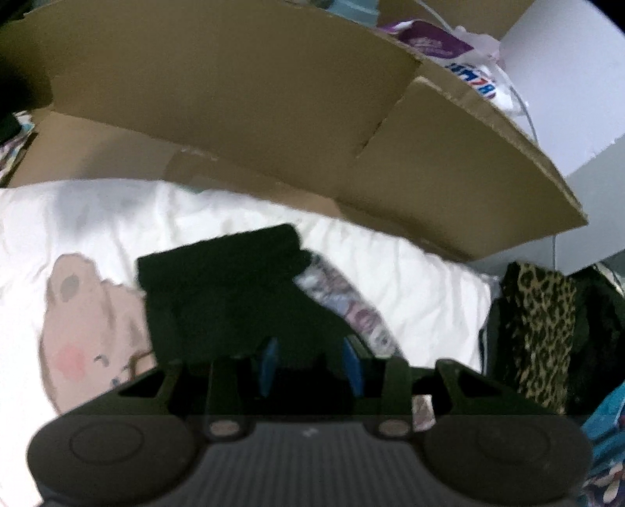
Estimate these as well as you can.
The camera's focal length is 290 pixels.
sensor-to-point (88, 162) distance ... 27.4cm.
dist the open cardboard box near (234, 98) to the black garment near (223, 289) ... 19.6cm.
3D dist point (449, 63) to point (519, 347) ... 31.8cm.
closer one (point (490, 71), point (145, 117)) ... Point (490, 71).
the black garment near (223, 289) camera range ... 22.2cm.
point (449, 63) depth value ... 19.4cm.
dist point (88, 162) to point (404, 66) ... 39.3cm.
